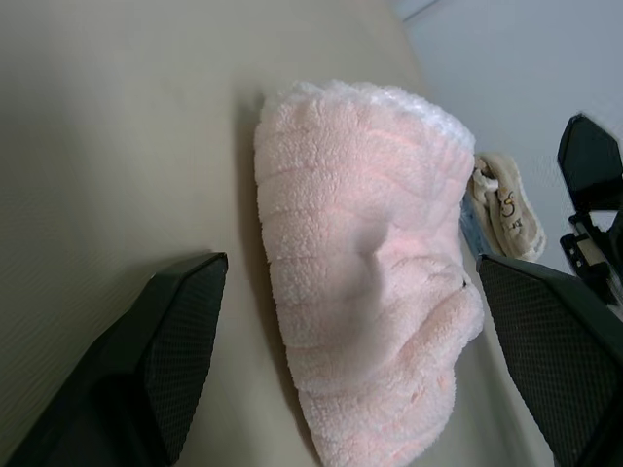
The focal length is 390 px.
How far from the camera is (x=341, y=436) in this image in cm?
10.0

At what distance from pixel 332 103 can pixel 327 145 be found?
0.040 ft

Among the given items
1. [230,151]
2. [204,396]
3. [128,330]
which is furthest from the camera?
[230,151]

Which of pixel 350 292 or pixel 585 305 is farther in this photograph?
pixel 350 292

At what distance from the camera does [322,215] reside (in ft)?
0.324

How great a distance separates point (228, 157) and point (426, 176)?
0.063 meters

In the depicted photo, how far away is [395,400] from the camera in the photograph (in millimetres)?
102

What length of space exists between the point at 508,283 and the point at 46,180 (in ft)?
0.334

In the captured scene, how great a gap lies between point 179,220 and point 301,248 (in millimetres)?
32

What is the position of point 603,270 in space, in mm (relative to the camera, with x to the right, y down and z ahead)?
(153, 19, 198)

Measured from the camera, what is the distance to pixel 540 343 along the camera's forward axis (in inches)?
2.95

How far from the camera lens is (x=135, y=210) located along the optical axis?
0.089 m

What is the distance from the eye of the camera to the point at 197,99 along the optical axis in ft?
0.395

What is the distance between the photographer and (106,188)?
8.5cm

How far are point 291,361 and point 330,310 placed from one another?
0.063ft

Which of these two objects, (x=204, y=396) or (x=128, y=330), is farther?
(x=204, y=396)

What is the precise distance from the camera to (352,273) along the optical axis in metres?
0.101

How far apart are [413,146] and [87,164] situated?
8.5 centimetres

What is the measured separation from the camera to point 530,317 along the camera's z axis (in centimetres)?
7.9

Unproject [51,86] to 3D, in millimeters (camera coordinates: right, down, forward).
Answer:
(-56, -32, 82)

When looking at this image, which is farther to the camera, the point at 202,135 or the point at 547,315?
the point at 202,135

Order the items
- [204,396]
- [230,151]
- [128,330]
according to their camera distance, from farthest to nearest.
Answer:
[230,151]
[204,396]
[128,330]

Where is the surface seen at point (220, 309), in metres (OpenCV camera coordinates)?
(-0.025, 0.020, 0.104)
